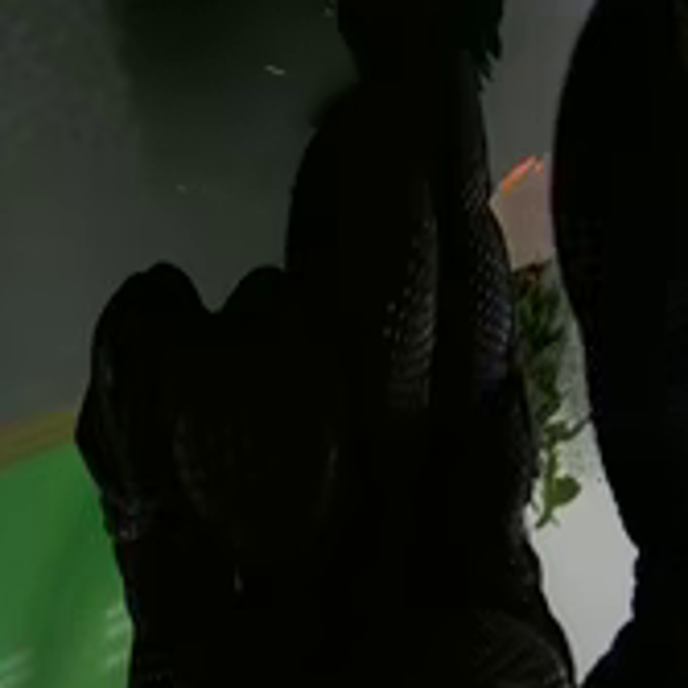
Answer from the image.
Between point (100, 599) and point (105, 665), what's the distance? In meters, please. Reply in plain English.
They're about 0.10 meters apart.
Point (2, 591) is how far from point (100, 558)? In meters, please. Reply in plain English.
Just about 0.23 meters.
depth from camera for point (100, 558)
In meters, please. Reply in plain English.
The depth is 1.23 meters.
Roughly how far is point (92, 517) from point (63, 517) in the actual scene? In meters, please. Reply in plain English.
About 0.07 meters, straight-line.
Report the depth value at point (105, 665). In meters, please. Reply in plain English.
It's roughly 1.21 meters from the lens.
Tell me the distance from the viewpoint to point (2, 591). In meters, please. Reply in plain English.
Estimated at 1.16 meters.
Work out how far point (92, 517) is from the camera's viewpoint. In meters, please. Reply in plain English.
Around 1.24 meters.
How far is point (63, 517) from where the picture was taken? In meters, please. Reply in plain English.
Somewhere near 1.21 meters.
